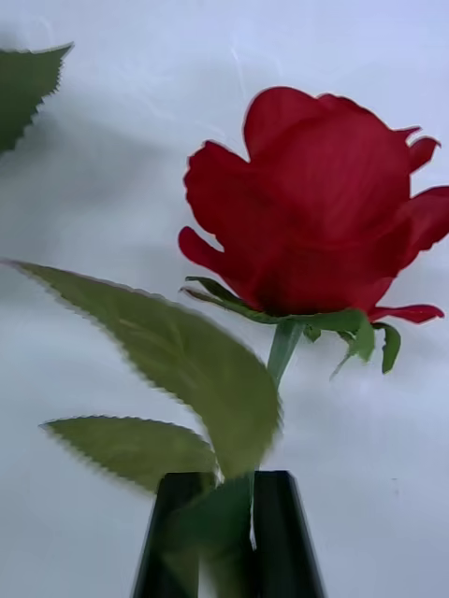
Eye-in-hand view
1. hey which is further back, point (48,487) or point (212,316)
point (48,487)
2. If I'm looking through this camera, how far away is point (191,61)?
158 mm
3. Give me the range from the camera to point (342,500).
166 mm
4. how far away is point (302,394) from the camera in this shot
165 mm
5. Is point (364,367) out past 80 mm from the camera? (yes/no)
yes
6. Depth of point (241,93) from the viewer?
156 mm
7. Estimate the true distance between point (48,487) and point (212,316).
128 mm
